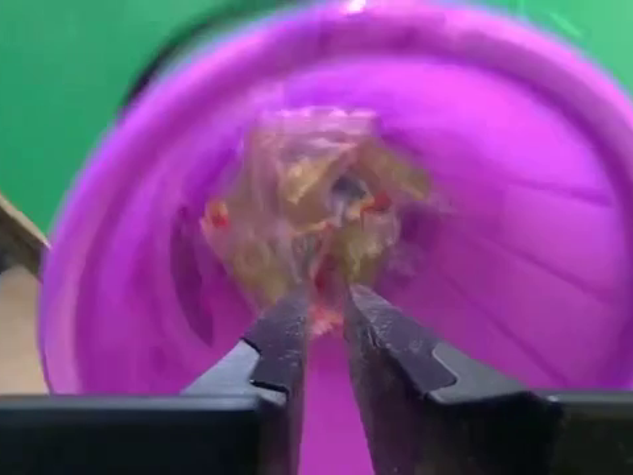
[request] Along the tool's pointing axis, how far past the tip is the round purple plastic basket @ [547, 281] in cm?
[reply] 3.6
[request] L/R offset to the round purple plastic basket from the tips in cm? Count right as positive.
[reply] +7.7
